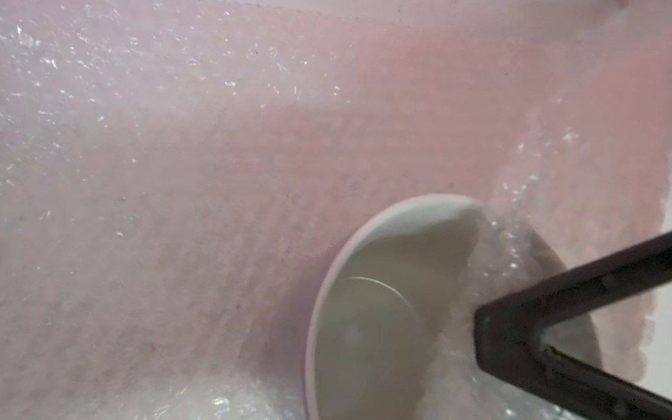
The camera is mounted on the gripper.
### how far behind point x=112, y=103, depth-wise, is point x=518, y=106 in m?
About 0.075 meters

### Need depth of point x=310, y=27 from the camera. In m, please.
About 0.226 meters

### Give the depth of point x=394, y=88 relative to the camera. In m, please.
About 0.234 meters

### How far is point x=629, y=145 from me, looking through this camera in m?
About 0.281 meters

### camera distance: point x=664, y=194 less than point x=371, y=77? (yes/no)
No

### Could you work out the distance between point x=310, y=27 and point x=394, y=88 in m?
About 0.051 meters

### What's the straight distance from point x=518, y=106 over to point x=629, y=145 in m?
About 0.080 meters

